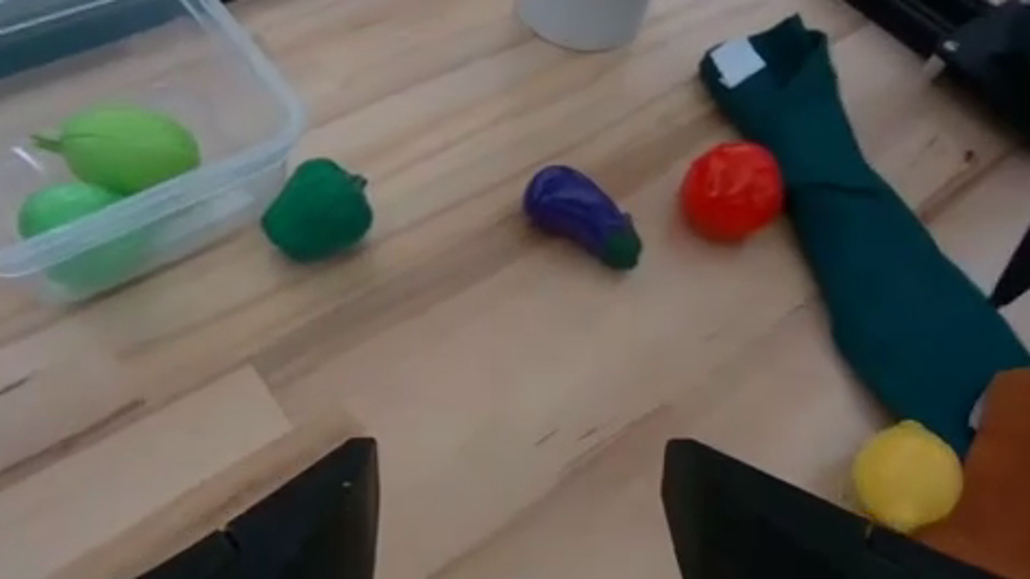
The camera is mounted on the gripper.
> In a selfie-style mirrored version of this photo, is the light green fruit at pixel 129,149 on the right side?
Yes.
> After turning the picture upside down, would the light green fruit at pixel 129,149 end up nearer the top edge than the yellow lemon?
No.
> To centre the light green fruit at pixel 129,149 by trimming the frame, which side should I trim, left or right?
Right.
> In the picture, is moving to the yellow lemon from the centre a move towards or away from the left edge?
Away from.
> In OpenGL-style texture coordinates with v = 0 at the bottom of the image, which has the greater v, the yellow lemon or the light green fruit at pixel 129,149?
The light green fruit.
